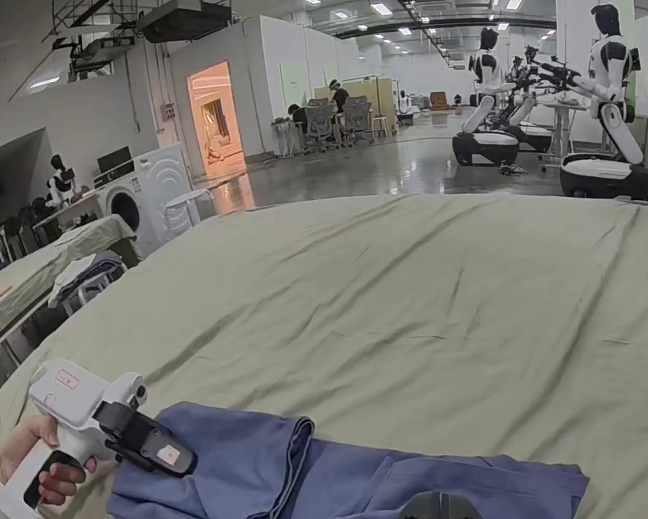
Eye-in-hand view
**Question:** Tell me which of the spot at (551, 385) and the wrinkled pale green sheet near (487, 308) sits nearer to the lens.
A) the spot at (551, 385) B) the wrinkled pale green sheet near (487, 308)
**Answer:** A

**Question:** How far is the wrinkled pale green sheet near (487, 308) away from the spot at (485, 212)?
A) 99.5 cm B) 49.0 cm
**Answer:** B

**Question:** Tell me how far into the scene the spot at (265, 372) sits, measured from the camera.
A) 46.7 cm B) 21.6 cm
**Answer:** A

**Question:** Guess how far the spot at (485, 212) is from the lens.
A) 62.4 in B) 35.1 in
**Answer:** B

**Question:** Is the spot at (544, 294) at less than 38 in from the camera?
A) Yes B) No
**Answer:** A

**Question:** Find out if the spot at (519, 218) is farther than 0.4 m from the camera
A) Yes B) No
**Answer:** A

